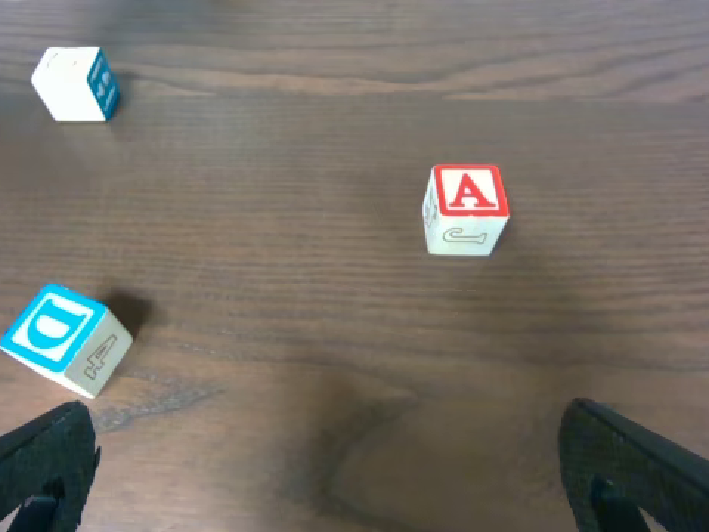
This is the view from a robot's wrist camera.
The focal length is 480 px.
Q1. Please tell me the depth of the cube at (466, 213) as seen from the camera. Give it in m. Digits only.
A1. 0.202

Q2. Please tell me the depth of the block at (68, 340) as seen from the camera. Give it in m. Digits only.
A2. 0.174

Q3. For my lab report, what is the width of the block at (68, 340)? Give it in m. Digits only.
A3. 0.039

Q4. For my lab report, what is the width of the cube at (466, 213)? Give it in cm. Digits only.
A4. 3.7

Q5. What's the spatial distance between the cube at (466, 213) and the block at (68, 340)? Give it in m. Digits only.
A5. 0.163

